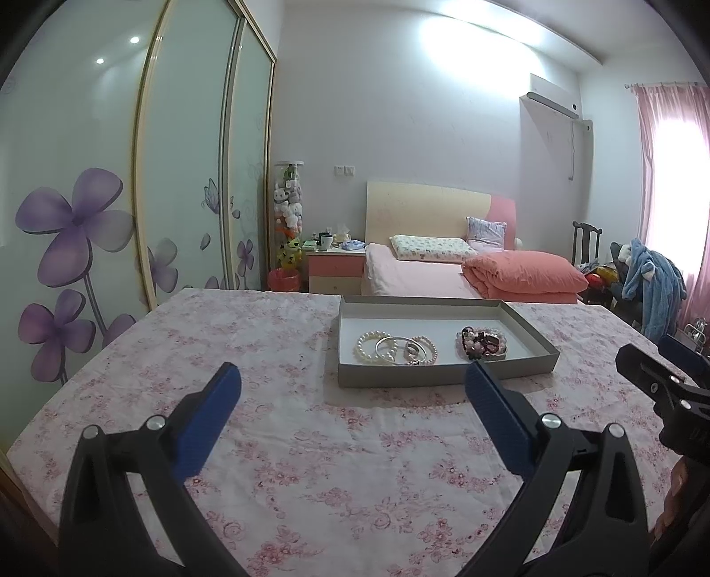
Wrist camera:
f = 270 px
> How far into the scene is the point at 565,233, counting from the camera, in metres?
2.399 m
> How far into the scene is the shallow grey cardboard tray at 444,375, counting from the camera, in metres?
0.306 m
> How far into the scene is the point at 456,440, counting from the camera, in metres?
0.232 m
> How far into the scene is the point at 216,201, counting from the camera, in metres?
1.375 m
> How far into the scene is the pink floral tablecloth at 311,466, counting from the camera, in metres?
0.203 m
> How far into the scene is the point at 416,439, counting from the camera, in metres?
0.237 m
